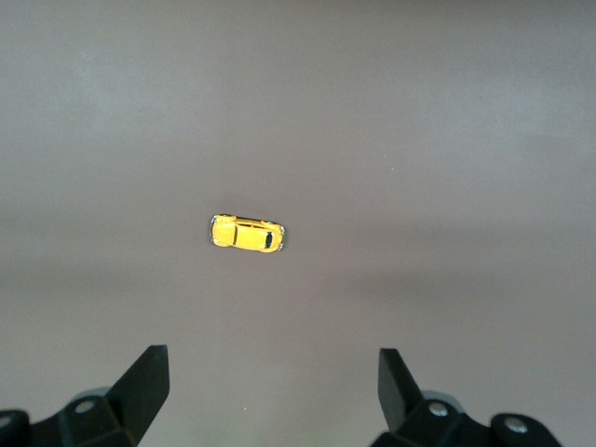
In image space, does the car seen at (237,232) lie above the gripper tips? yes
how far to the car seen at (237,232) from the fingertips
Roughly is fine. 0.38 m
